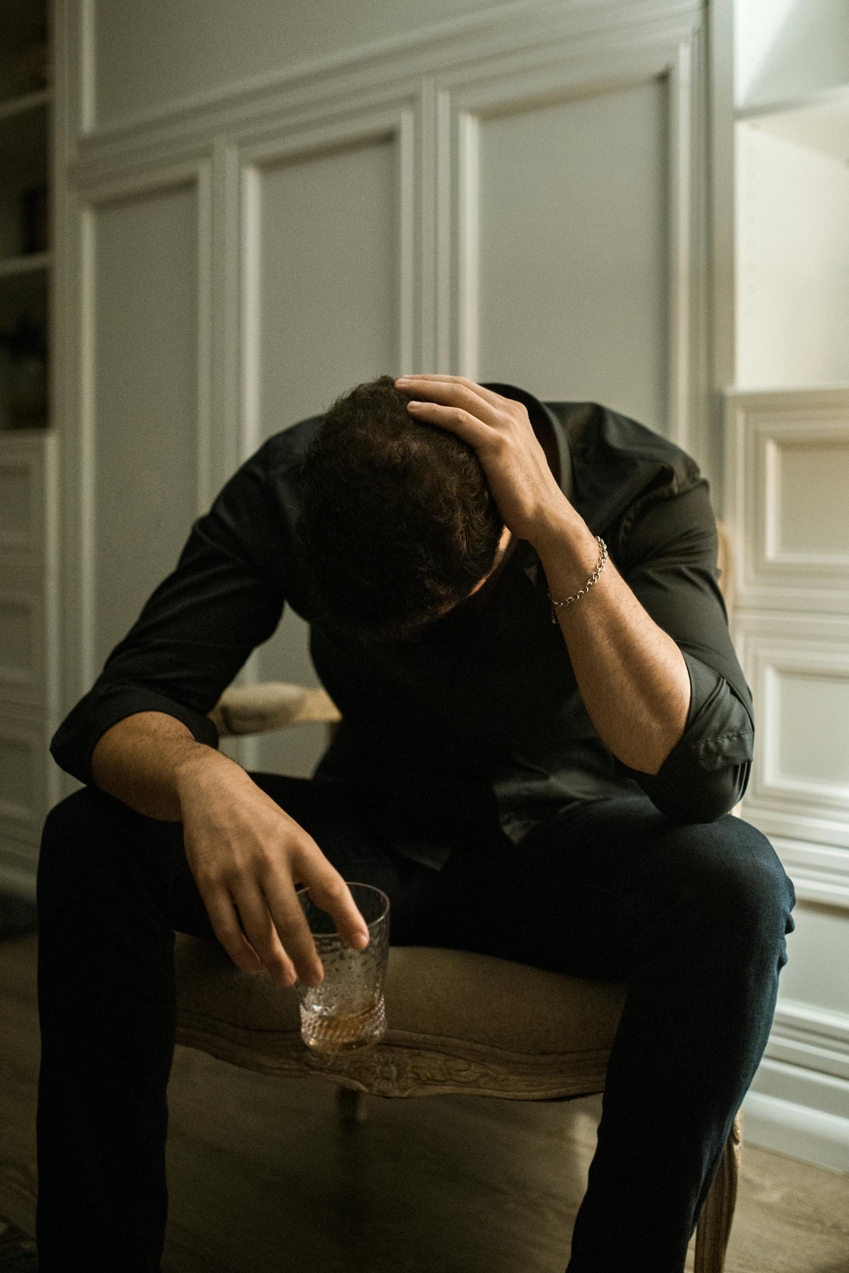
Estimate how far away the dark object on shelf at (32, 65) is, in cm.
278.9
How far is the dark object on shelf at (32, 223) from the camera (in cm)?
292.4
